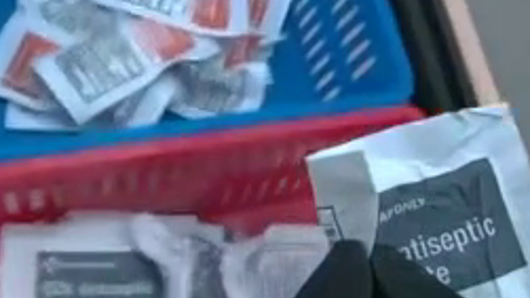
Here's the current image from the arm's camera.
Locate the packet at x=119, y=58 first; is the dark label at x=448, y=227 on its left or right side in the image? right
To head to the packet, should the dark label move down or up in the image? up
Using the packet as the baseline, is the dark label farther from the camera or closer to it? closer
